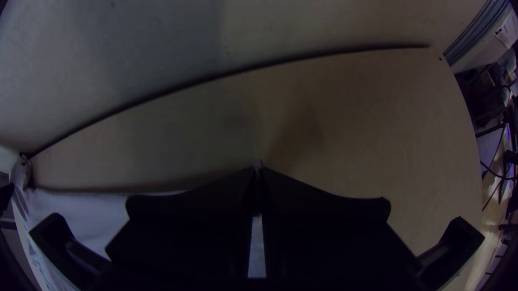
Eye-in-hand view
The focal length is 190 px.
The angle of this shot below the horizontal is 80°.
